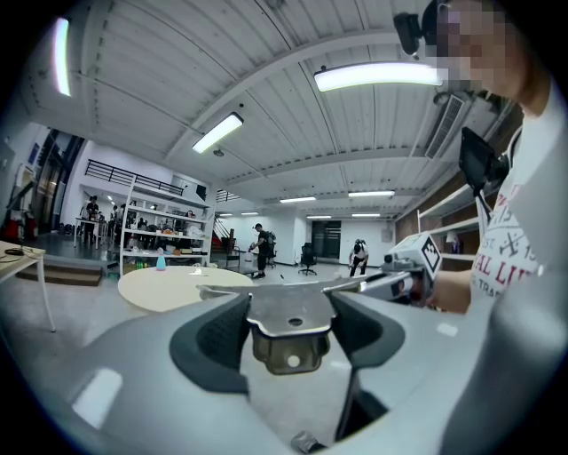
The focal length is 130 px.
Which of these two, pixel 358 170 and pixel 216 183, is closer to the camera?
pixel 358 170

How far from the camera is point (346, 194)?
402.3 cm

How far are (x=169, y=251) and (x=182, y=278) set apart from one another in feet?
7.58

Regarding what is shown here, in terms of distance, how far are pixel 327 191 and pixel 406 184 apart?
7.872 ft

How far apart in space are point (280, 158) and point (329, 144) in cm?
106.8

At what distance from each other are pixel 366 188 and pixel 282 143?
9.403ft

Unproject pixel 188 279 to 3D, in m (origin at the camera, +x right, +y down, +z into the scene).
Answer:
(-0.742, 0.394, 0.849)

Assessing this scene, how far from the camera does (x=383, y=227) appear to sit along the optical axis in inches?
202.24

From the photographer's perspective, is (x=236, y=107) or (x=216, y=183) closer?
(x=236, y=107)

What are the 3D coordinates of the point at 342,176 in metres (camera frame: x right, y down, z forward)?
(1.413, -1.301, 3.133)

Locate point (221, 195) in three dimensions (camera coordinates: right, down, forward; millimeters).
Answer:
(-3260, -1640, 6252)

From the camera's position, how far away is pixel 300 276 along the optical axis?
4.13 metres

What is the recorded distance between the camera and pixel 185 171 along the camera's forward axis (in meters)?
2.84

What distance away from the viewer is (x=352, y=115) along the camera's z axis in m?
1.42

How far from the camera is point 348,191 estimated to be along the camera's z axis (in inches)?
156.22

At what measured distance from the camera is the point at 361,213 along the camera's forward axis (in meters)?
4.95

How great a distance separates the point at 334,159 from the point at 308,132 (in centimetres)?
72.7

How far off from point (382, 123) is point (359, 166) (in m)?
1.23

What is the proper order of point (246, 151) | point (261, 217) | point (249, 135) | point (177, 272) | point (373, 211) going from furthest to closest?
point (261, 217)
point (373, 211)
point (246, 151)
point (249, 135)
point (177, 272)

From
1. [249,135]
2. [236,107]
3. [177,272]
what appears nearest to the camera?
[177,272]

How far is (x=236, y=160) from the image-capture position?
2.81 m

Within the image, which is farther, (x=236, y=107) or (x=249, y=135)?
(x=249, y=135)

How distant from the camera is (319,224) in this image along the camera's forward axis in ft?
19.11
